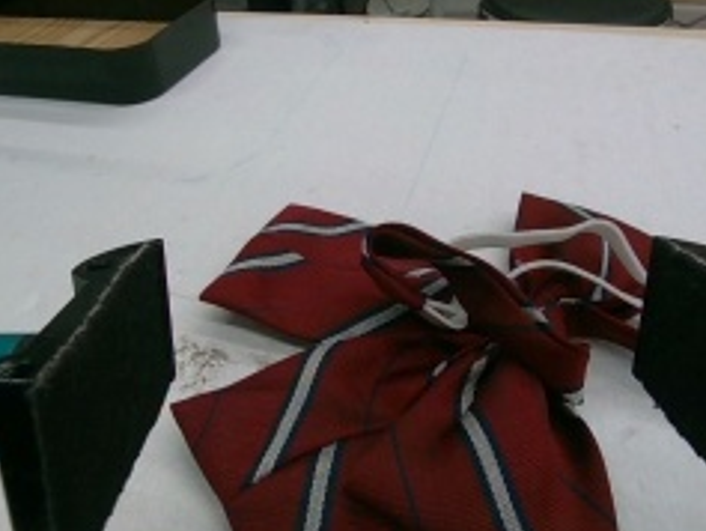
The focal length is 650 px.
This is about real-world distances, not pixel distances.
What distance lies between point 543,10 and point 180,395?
1.074 metres

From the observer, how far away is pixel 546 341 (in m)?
0.160

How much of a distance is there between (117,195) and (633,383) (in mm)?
199

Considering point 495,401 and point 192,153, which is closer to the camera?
point 495,401

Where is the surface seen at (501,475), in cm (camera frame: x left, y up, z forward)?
(-3.2, -4.5, 14.1)

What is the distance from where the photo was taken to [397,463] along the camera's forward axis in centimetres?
14.5

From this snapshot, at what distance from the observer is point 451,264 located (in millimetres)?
176

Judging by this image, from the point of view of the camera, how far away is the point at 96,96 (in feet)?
1.075

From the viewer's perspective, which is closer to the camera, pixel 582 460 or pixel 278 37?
pixel 582 460

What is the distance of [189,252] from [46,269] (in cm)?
5.0

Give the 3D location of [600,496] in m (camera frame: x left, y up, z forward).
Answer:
(-0.053, -0.050, 0.142)

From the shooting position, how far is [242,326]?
7.91 inches

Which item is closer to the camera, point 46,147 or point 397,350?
point 397,350

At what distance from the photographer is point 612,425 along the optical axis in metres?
0.168

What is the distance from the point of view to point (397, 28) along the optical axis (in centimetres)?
40.2

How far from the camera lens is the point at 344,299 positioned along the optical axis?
0.199m

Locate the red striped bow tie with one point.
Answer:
(421,389)

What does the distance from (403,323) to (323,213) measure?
64mm
